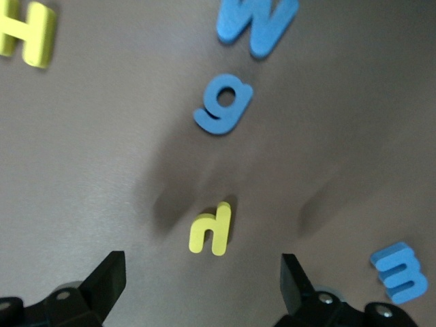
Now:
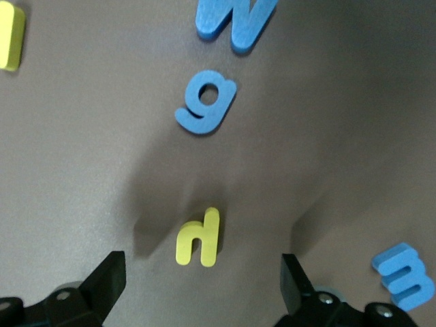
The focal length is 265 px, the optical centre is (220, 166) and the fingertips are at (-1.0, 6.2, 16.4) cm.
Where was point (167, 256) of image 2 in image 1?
[181, 243]
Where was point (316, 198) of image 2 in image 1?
[320, 194]
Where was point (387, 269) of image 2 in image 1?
[384, 265]
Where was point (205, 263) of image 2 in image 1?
[216, 252]
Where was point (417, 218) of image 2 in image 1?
[416, 219]
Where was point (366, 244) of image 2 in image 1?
[366, 241]
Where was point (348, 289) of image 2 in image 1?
[346, 282]
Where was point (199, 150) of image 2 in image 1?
[214, 148]
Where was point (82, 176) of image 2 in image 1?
[104, 168]
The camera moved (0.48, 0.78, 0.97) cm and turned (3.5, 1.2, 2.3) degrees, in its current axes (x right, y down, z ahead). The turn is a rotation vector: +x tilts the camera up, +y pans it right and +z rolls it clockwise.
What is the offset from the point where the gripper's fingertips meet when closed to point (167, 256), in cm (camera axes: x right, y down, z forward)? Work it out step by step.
Match in image 1: (181, 243)
Lens distortion: small
Without the rotation = (181, 243) rotated by (-3.5, -1.2, -2.3) degrees = (178, 263)
Parallax in x = 178 − 167 = 11 px
Pixels from centre = 178 − 220 = -42 px
Depth = (focal length × move right − pixels from centre × move ahead) / parallax = (265 × 0.48 − (-42) × 0.97) / 11 = (127.2 − (-40.74)) / 11 = 167.94 / 11 = 15.3 cm
Right of the camera = (x − centre x) × depth / focal length = (167 − 220) × 15.3 / 265 = -3.1 cm
Down from the camera = (y − centre y) × depth / focal length = (256 − 166) × 15.3 / 265 = 5.2 cm
From the fingertips = (right, down, depth) − fingertips = (-3.1, 5.2, 15.3) − (-1.0, 6.2, 16.4) = (-2.1, -1.0, -1.1) cm
Between the fingers? maybe
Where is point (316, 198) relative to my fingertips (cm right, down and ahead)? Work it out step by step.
Match in image 1: (320, 194)
Lens distortion: small
Without the rotation = (320, 194) rotated by (-3.5, -1.2, -2.3) degrees = (316, 206)
Parallax in y = 206 − 198 = 8 px, too small to triangulate
Estimated depth ≈ 15.0 cm
Right of the camera = (x − centre x) × depth / focal length = (316 − 220) × 15.0 / 265 = 5.4 cm
Down from the camera = (y − centre y) × depth / focal length = (198 − 166) × 15.0 / 265 = 1.8 cm
From the fingertips = (right, down, depth) − fingertips = (5.4, 1.8, 15.0) − (-1.0, 6.2, 16.4) = (6.4, -4.4, -1.4) cm
Between the fingers? no
